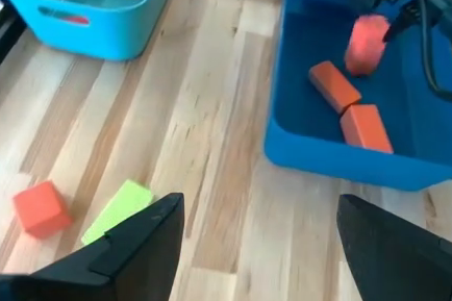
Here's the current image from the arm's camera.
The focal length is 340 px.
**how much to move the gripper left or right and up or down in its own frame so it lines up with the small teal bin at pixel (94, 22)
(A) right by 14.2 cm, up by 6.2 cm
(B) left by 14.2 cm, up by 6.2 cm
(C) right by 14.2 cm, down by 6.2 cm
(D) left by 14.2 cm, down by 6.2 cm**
B

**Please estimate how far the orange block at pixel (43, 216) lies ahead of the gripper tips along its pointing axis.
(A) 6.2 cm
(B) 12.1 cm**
B

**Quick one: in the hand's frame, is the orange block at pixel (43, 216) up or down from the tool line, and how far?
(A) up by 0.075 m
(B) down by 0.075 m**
B

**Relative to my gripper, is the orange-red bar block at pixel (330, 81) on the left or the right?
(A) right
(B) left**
A

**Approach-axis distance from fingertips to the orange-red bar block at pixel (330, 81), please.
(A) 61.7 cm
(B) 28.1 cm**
B

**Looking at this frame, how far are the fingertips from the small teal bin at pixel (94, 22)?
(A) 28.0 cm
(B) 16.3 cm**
A

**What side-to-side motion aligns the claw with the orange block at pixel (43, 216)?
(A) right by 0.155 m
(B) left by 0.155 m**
B

